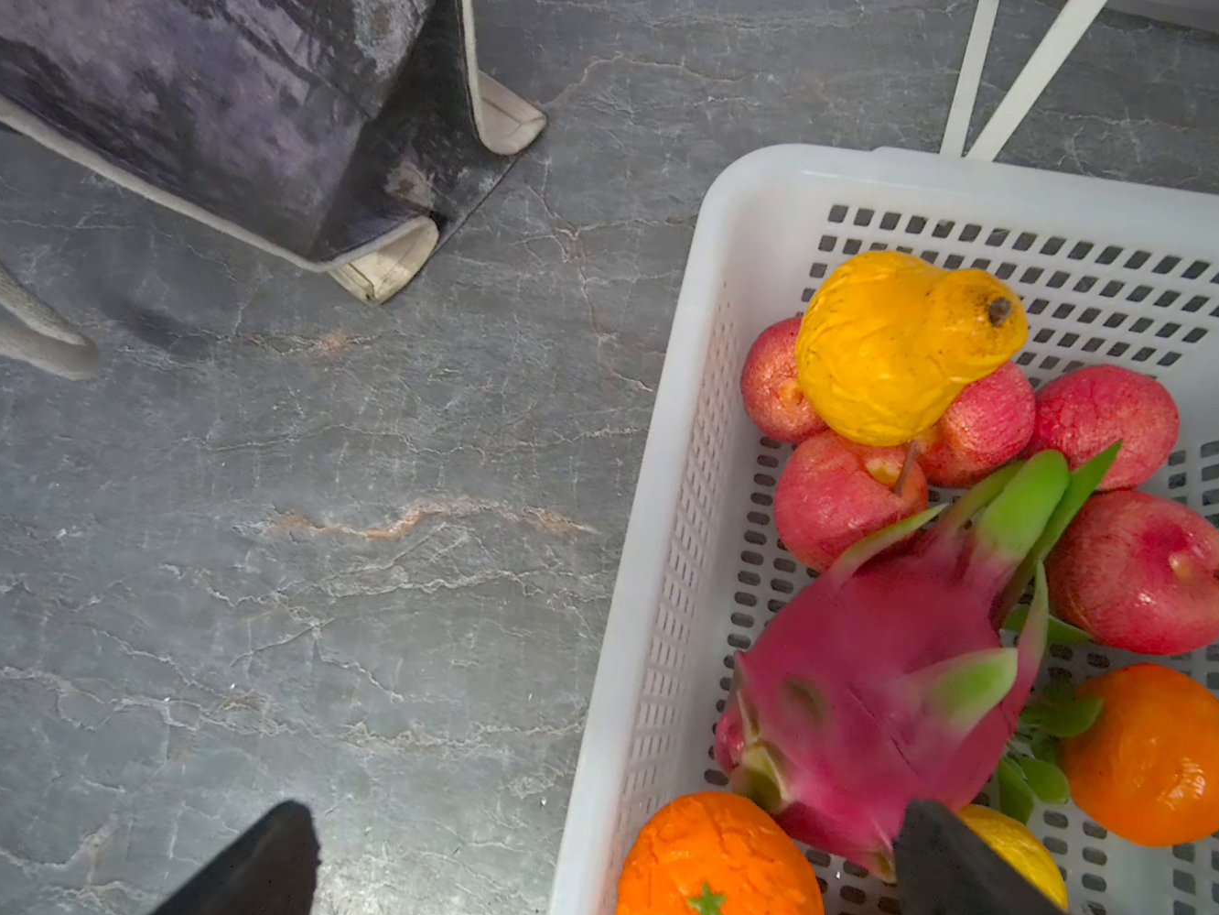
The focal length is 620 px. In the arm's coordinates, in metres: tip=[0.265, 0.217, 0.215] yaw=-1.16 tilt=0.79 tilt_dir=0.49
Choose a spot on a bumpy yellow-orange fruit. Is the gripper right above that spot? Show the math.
Bumpy yellow-orange fruit: at (895, 347)
Where the gripper would land: (622, 770)
Offset right in the image ≈ 0.093 m
Offset up in the image ≈ 0.124 m
Image right, in the arm's axes = (cos(yaw), sin(yaw)) = (cos(-1.16), sin(-1.16)) = (0.399, -0.917)
Image up, in the arm's axes = (-sin(yaw), cos(yaw)) = (0.917, 0.399)
Move = offset right × image right + offset up × image up = 0.093 × (0.399, -0.917) + 0.124 × (0.917, 0.399) = (0.151, -0.036) m
Target = tip + move = (0.265, 0.217) + (0.151, -0.036) = (0.416, 0.181) m
Length of the move = √(0.151² + (-0.036)²) = 0.155 m
Lined up (within 0.02 m)? 0.155 ≥ 0.02, so no
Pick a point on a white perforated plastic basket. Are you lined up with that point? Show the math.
White perforated plastic basket: at (667, 490)
Where the gripper would land: (622, 770)
Offset right in the image ≈ 0.016 m
Offset up in the image ≈ 0.082 m
Image right, in the arm's axes = (cos(yaw), sin(yaw)) = (cos(-1.16), sin(-1.16)) = (0.399, -0.917)
Image up, in the arm's axes = (-sin(yaw), cos(yaw)) = (0.917, 0.399)
Move = offset right × image right + offset up × image up = 0.016 × (0.399, -0.917) + 0.082 × (0.917, 0.399) = (0.082, 0.018) m
Target = tip + move = (0.265, 0.217) + (0.082, 0.018) = (0.347, 0.235) m
Length of the move = √(0.082² + 0.018²) = 0.084 m
Lined up (within 0.02 m)? 0.084 ≥ 0.02, so no
